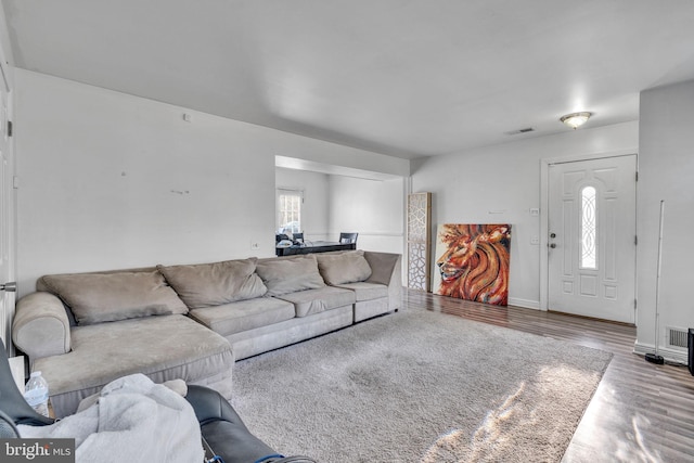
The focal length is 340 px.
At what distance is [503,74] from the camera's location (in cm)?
277

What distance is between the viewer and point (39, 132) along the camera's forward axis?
274cm

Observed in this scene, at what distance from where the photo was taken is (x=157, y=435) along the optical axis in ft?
2.86

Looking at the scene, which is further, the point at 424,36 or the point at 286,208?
the point at 286,208

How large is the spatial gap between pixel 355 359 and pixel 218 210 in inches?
87.4

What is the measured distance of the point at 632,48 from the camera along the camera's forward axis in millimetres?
2365

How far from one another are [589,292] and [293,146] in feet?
14.3

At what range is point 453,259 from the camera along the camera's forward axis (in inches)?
220

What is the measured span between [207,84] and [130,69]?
570mm

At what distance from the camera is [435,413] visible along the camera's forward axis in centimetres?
217

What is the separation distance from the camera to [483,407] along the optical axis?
7.35 feet

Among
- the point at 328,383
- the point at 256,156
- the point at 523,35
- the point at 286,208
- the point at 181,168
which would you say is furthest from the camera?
the point at 286,208

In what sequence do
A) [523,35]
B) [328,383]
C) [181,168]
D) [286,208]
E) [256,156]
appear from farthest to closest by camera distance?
[286,208]
[256,156]
[181,168]
[328,383]
[523,35]

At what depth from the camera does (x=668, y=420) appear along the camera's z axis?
210 centimetres

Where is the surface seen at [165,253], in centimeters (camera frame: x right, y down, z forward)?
(-185, 22, 342)

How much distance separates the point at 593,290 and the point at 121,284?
5.34m

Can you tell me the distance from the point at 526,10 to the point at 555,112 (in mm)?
2194

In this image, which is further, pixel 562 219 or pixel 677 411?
pixel 562 219

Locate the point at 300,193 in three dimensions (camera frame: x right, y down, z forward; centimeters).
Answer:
(-111, -92, 810)

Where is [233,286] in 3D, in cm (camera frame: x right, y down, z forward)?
(-113, 55, 335)

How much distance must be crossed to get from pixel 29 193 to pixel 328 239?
6.24m

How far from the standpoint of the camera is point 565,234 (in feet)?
15.1

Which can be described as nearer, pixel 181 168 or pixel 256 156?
pixel 181 168
